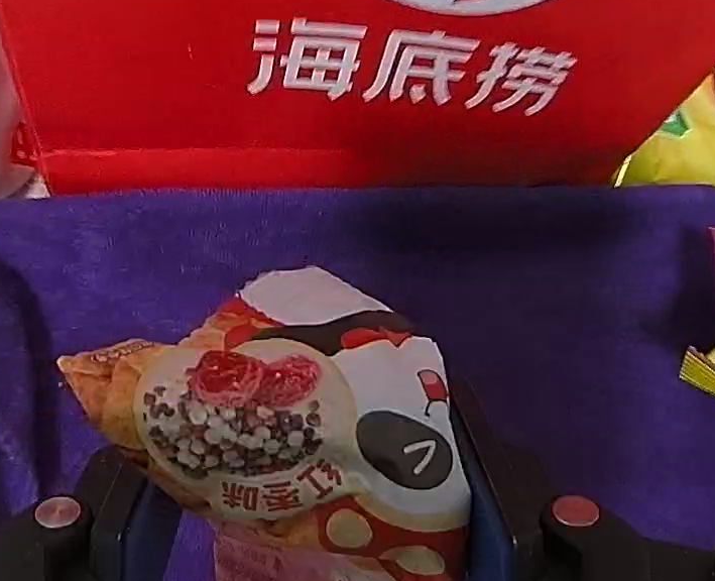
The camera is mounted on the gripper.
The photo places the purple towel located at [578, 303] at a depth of 25.2 cm.
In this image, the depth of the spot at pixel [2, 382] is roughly 16.8 cm.
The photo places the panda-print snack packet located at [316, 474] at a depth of 8.1 cm.
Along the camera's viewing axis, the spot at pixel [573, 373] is 23.8 cm out.
